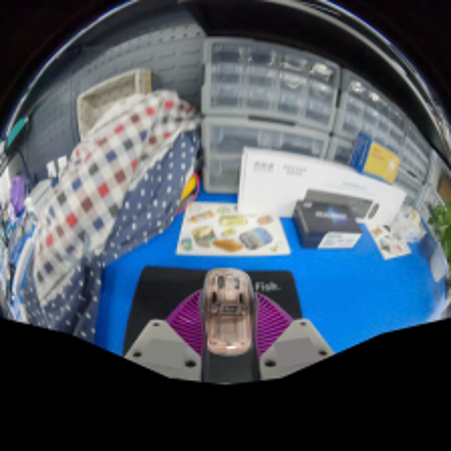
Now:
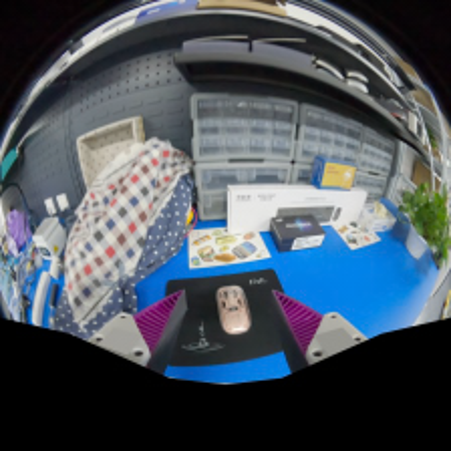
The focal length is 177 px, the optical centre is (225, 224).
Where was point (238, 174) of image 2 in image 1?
[260, 136]
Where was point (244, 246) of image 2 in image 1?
[256, 233]
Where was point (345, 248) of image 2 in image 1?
[377, 255]
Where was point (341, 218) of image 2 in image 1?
[376, 217]
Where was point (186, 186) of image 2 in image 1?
[189, 145]
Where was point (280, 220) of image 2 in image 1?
[309, 205]
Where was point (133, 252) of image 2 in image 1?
[103, 223]
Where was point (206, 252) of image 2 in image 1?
[203, 234]
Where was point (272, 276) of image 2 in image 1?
[288, 282]
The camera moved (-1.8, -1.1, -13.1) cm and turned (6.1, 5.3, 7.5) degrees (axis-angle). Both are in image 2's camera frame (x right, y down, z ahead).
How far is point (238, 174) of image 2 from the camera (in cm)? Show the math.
Match in image 1: (260, 136)
Lens distortion: too large to triangulate
Depth ≈ 48.8 cm
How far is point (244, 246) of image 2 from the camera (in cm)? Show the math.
Match in image 1: (256, 233)
Lens distortion: small
With the camera's turn undone = (256, 233) rotated by (-6.1, -5.3, -7.5) degrees = (242, 249)
Shift in y = 249 - 246 = 3 px, too small to triangulate
Depth ≈ 48.5 cm
